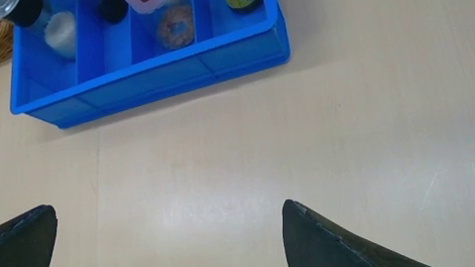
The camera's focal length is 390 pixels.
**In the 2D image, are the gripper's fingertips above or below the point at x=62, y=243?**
Above.

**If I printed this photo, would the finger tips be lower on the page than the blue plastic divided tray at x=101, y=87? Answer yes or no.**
Yes.

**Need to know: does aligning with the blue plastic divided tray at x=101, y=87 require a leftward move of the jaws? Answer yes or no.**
Yes.

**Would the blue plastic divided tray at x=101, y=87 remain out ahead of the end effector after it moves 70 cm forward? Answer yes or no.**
No.

